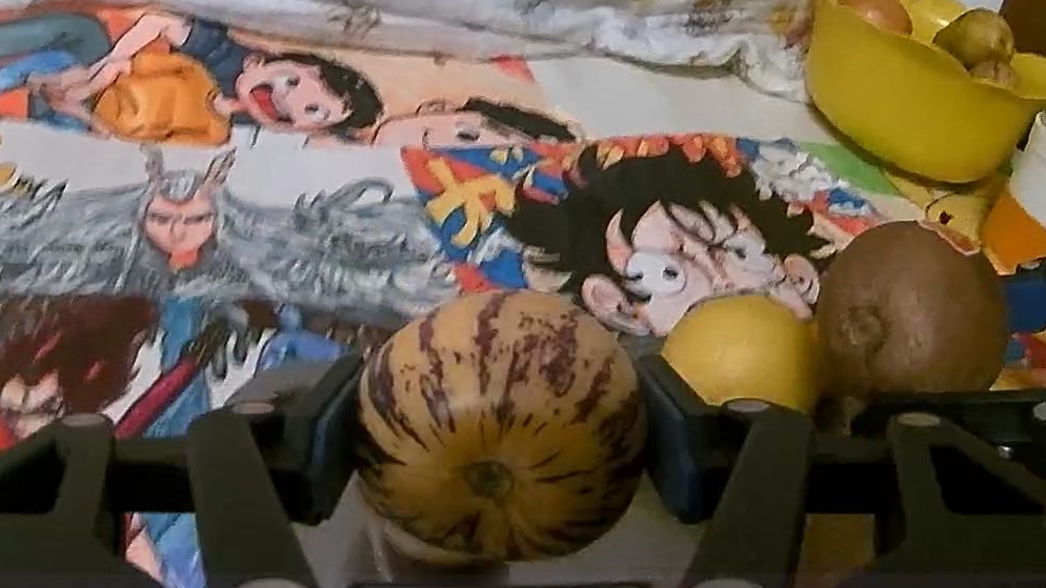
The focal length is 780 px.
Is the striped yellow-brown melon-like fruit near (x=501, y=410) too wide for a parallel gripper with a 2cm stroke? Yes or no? yes
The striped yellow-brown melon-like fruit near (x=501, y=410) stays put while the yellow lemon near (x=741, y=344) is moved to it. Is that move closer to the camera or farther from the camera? closer
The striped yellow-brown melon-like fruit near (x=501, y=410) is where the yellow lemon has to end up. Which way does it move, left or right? left
